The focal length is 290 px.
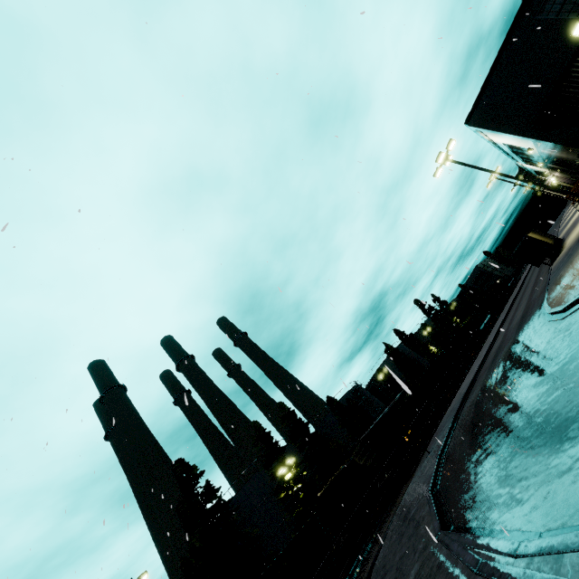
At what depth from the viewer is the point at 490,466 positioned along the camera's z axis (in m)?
10.3

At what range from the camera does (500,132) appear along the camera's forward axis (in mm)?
13438

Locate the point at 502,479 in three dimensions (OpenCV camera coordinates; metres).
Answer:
(6.40, 5.73, 8.70)

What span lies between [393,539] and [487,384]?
12.8 metres

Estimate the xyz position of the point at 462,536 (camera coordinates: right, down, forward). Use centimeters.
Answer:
(467, 667, 781)

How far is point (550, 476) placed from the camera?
651 centimetres

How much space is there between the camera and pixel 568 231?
39562 millimetres

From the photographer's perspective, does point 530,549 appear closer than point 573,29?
Yes

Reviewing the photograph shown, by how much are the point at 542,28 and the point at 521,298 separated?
40.3m

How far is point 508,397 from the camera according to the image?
1409 centimetres

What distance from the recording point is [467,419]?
804 inches

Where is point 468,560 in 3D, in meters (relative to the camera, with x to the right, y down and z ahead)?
(4.14, 6.28, 6.71)

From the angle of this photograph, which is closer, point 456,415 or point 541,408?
point 541,408

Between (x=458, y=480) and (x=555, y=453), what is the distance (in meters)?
7.55

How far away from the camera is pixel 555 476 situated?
635 centimetres

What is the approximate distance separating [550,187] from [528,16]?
868 cm

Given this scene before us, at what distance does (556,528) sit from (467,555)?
2652 mm

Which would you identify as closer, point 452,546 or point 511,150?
point 452,546

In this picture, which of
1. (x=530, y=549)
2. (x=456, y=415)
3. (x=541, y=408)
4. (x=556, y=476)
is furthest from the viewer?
(x=456, y=415)

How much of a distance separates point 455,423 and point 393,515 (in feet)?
27.6

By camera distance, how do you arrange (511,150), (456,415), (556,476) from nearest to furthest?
(556,476) → (511,150) → (456,415)

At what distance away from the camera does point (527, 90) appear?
41.5 feet

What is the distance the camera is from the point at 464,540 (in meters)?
7.57
